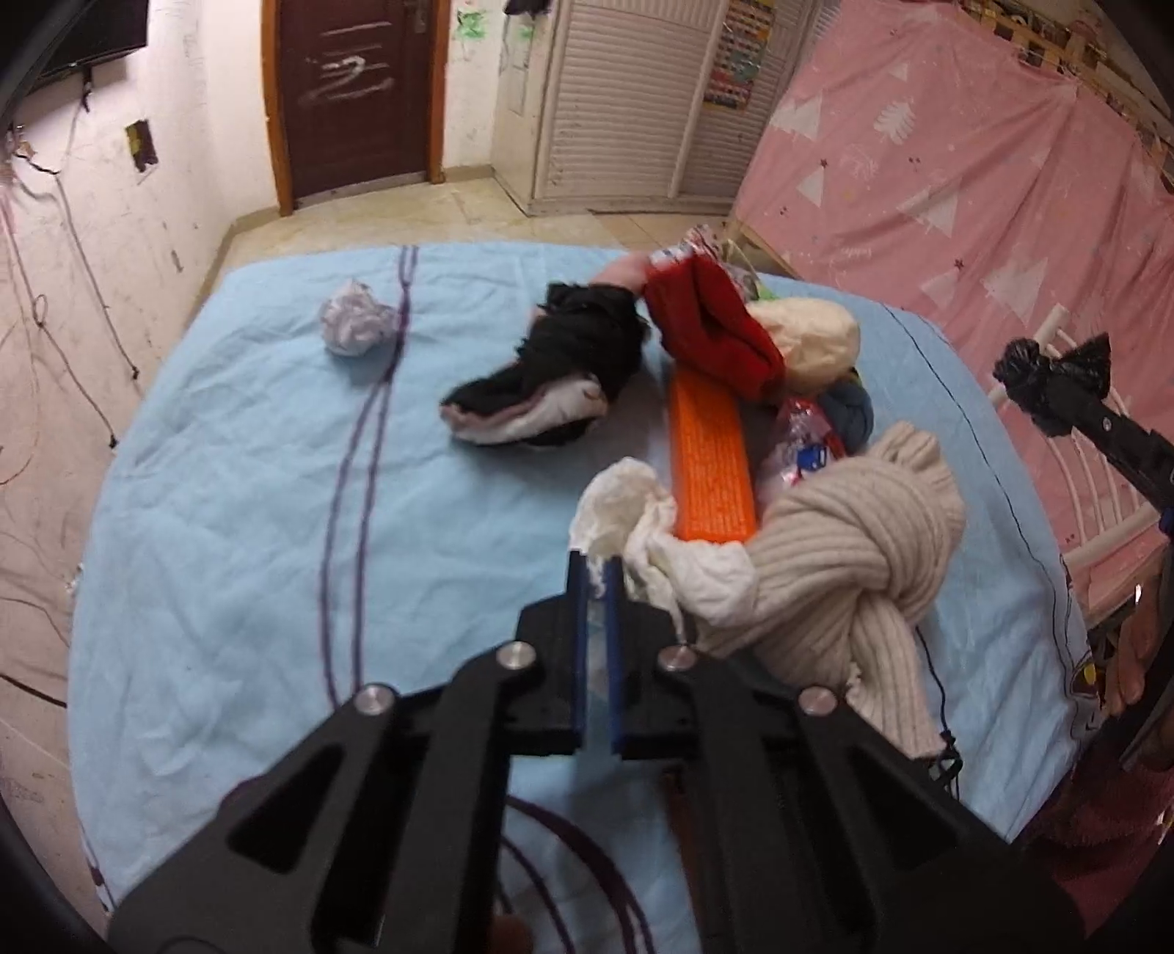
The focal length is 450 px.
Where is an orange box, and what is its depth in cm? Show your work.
Pixel: (711, 468)
Edge pixels: (672, 455), (745, 449)
Apparent span = sqrt((745 - 672)^2 + (455 - 449)^2) = 73 px
Actual span ≈ 2.6 cm
Depth = focal length * actual span / apparent span = 450 * 2.6 / 73 = 16.0 cm
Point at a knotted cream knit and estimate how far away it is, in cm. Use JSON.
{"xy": [850, 555], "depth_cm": 9.6}
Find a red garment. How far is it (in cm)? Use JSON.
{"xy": [698, 312], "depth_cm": 13.8}
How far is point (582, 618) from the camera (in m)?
0.09
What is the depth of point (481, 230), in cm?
169.1
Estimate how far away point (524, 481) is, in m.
0.16
